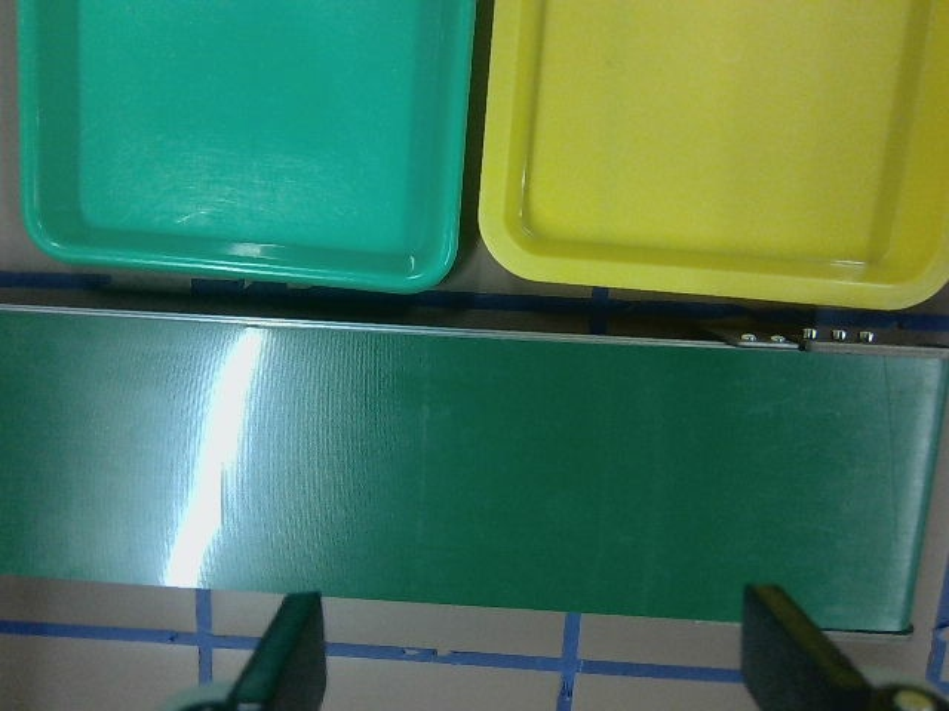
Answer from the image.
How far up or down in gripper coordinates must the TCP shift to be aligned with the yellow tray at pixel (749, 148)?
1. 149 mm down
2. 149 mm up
2.
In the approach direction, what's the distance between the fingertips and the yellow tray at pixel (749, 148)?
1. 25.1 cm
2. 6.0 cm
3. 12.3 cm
1.
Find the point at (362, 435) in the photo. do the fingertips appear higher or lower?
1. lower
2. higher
1.
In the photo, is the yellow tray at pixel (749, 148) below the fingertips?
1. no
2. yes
1.
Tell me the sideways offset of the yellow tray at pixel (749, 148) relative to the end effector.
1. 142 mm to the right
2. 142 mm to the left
1.
